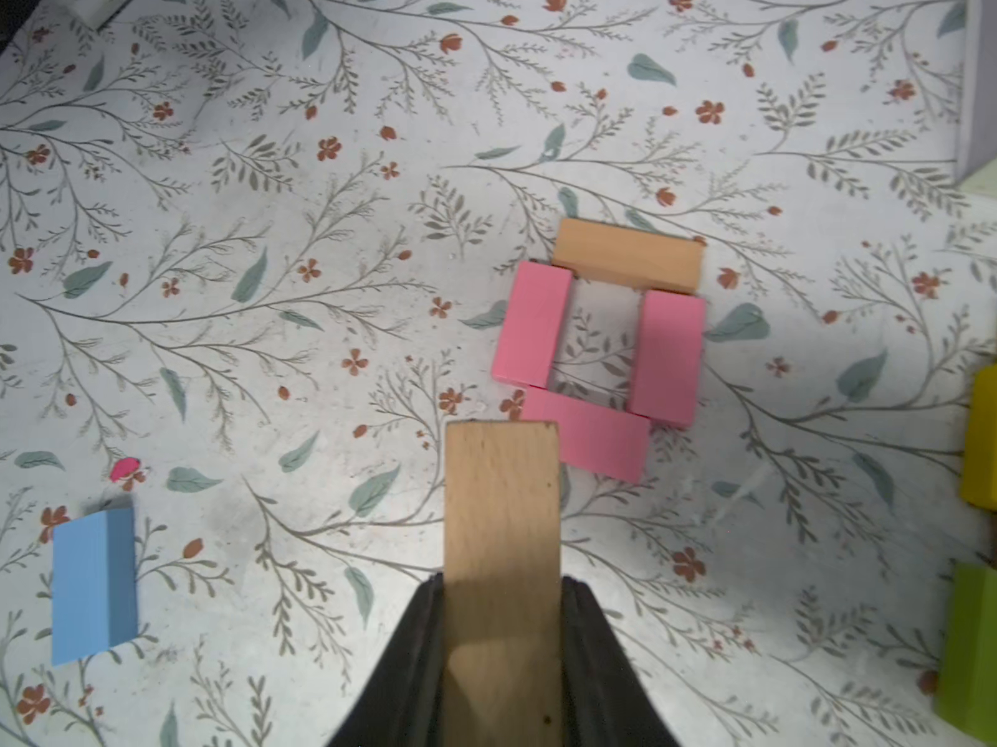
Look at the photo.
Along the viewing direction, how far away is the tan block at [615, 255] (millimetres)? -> About 219 millimetres
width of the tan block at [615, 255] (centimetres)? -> About 2.8 centimetres
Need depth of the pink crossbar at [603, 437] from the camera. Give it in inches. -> About 7.8 inches
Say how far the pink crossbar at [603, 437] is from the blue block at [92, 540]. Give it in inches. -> About 10.0 inches
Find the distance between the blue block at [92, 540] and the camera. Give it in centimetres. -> About 20.6 centimetres
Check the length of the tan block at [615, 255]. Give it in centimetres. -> About 7.5 centimetres
